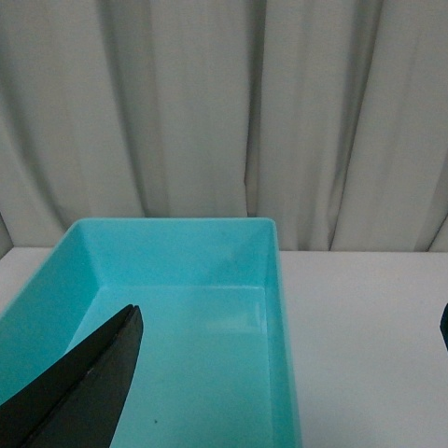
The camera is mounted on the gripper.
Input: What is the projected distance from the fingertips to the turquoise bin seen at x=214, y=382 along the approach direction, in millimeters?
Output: 167 mm
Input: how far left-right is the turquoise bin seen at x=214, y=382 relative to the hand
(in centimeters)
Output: 4.7 cm left
